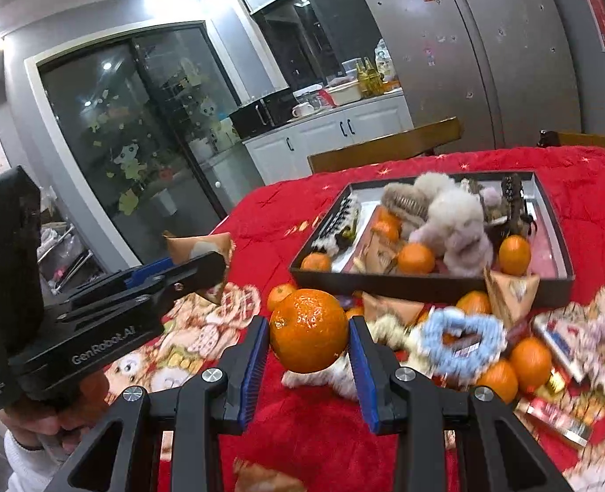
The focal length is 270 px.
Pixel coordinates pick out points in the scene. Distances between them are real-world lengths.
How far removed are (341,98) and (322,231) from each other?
160.7 cm

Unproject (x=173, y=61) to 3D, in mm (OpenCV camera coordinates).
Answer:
(-1028, -1480, 1616)

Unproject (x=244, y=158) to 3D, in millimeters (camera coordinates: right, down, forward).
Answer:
(-515, -779, 2286)

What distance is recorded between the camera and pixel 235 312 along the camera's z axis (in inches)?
14.30

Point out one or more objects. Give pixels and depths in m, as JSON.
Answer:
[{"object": "blue scrunchie", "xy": [462, 338], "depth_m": 0.165}, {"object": "orange mandarin", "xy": [308, 329], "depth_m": 0.106}, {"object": "tray", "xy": [423, 283], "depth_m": 0.231}]

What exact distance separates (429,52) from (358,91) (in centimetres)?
74.3

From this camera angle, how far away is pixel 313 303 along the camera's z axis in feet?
0.373

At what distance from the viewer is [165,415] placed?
0.203 feet

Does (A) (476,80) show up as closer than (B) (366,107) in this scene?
Yes

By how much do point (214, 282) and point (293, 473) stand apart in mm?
165

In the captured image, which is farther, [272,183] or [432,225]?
[272,183]

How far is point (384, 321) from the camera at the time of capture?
0.657ft

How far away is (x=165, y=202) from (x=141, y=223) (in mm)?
238

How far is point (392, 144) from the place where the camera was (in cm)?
78.4

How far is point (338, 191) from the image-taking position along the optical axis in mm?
549

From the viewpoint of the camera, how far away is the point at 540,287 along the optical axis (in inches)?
6.48

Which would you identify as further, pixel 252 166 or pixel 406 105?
pixel 252 166

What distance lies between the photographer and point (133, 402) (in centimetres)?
6.0
